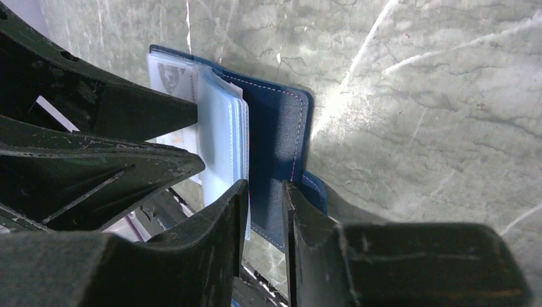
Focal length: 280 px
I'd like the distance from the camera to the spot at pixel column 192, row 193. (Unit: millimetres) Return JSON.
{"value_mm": 261}
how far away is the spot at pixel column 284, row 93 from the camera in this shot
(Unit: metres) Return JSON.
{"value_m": 0.14}
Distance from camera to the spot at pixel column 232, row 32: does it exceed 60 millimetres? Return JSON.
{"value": true}
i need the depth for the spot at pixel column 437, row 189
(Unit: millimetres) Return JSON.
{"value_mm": 102}
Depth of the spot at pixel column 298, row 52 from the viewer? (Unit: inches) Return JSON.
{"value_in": 5}
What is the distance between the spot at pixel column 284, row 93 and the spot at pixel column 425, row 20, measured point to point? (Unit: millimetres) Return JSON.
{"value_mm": 68}
